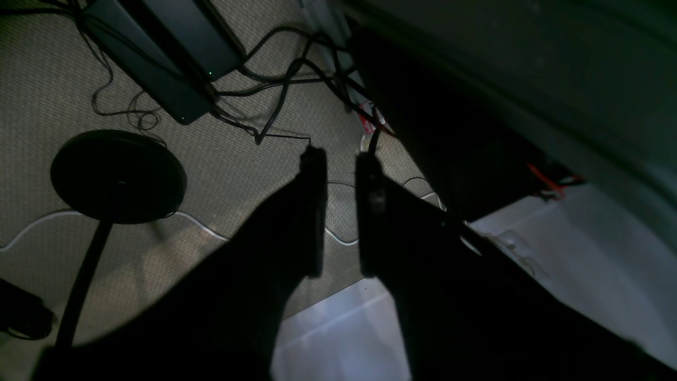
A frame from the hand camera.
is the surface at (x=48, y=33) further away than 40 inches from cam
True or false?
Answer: False.
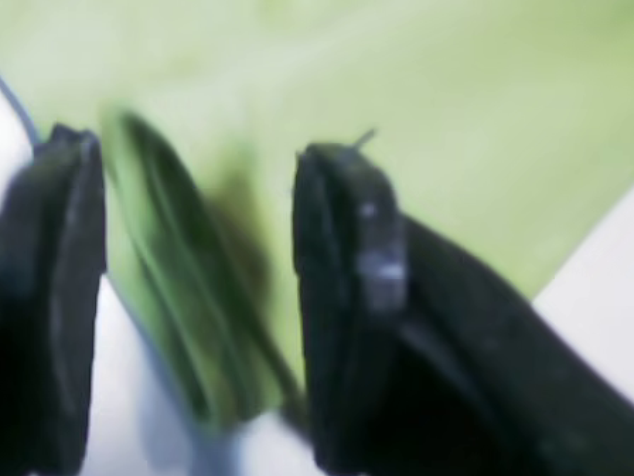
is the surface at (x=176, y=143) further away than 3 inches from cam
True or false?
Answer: True.
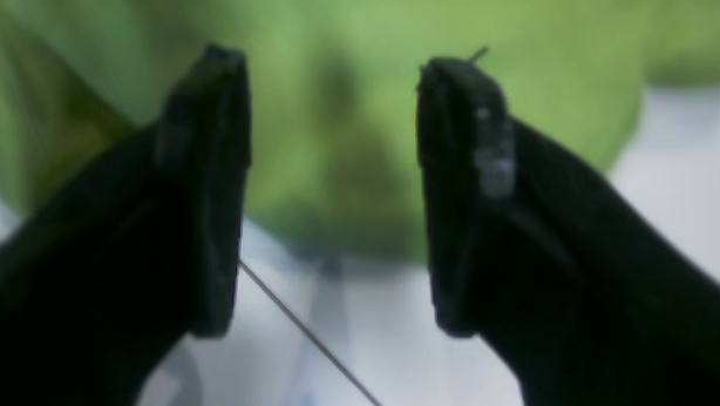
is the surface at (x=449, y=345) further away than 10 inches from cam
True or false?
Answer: False.
